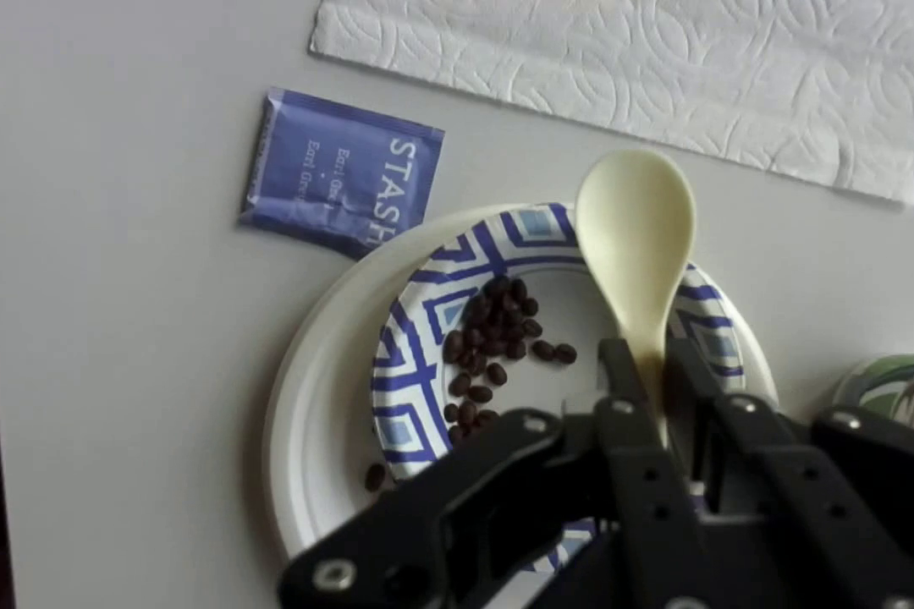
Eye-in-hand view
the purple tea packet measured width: 7.5 cm.
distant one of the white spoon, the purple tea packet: The purple tea packet.
